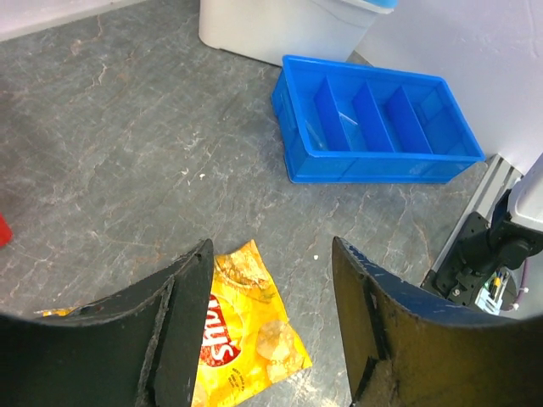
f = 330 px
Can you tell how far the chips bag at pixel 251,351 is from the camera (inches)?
about 15.0 inches
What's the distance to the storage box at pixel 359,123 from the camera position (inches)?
about 24.7 inches
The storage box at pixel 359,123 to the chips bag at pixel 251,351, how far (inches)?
about 17.6 inches
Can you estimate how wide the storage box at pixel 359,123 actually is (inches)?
about 8.2 inches
